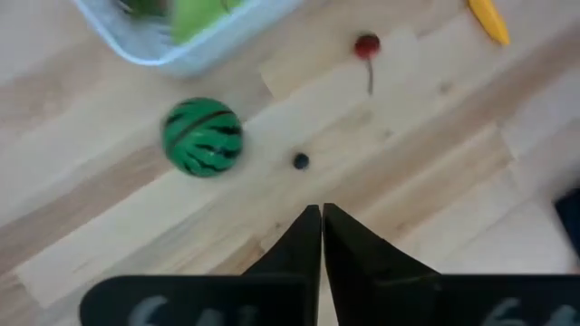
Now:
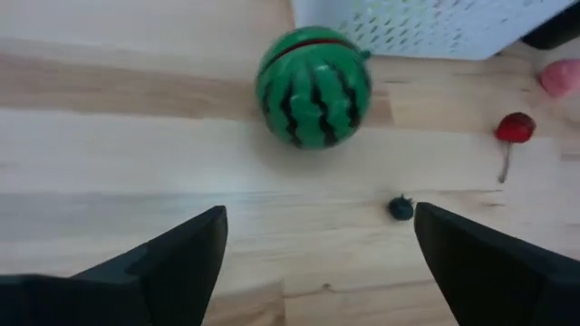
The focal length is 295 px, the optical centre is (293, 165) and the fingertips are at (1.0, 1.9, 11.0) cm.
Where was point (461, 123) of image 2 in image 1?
[326, 60]
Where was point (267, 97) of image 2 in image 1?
[185, 163]
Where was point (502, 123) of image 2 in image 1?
[356, 46]
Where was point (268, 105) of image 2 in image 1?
[187, 166]
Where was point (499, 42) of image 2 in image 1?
out of view
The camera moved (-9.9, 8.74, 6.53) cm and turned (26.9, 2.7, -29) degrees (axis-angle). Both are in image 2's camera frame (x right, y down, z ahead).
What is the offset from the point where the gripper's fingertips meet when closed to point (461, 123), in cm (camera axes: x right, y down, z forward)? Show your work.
Match in image 1: (326, 60)
Lens distortion: small
Without the rotation = (326, 60) rotated by (-26.9, -2.7, 29) degrees = (322, 222)
Disparity in x = 322 - 461 = -139 px
Pixels from centre = 322 - 293 = 29 px
Depth = (focal length * move right - pixels from centre * move ahead) / disparity = (295 * (-9.9) - 29 * 6.53) / (-139) = (-2920.5 - 189.37) / (-139) = -3109.87 / (-139) = 22.4 cm
Right of the camera ≈ 13.0 cm
Down from the camera ≈ -3.3 cm
From the fingertips = (right, down, depth) - fingertips = (13.0, -3.3, 22.4) - (1.0, 1.9, 11.0) = (12.0, -5.2, 11.4) cm
Is that point where the fingertips would close? no
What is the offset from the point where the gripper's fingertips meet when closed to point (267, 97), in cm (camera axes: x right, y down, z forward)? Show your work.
Match in image 1: (185, 163)
Lens distortion: small
Without the rotation = (185, 163) rotated by (-26.9, -2.7, 29) degrees = (141, 242)
Disparity in y = 242 - 97 = 145 px
Pixels from centre = 242 - 165 = 77 px
Depth = (focal length * move down - pixels from centre * move ahead) / disparity = (295 * 8.74 - 77 * 6.53) / 145 = (2578.3 - 502.81) / 145 = 2075.49 / 145 = 14.3 cm
Right of the camera = (x - centre x) * depth / focal length = (267 - 293) * 14.3 / 295 = -1.3 cm
Down from the camera = (y - centre y) * depth / focal length = (97 - 165) * 14.3 / 295 = -3.3 cm
From the fingertips = (right, down, depth) - fingertips = (-1.3, -3.3, 14.3) - (1.0, 1.9, 11.0) = (-2.3, -5.2, 3.3) cm
Is that point where the fingertips would close? no
